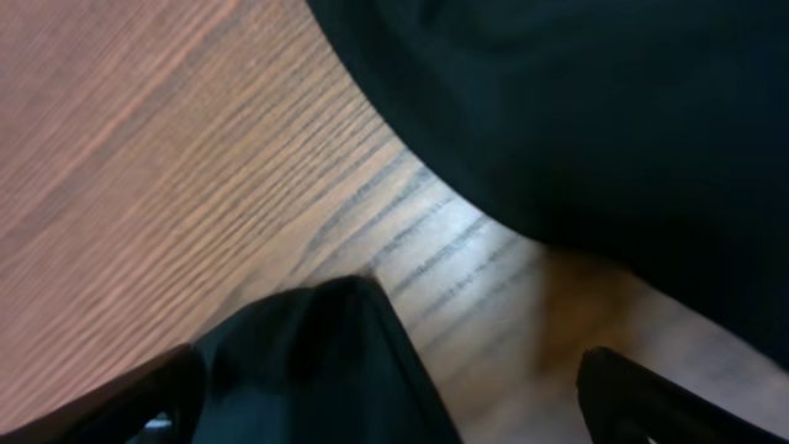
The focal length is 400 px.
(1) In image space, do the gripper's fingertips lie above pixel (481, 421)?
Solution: Yes.
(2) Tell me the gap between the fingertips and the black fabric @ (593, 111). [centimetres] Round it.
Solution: Around 8cm to the black fabric @ (593, 111).
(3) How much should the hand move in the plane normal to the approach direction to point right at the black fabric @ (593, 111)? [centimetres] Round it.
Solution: It's 5cm to the right and 5cm up.
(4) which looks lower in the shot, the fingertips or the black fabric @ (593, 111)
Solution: In the shot, the fingertips appear lower than the black fabric @ (593, 111).
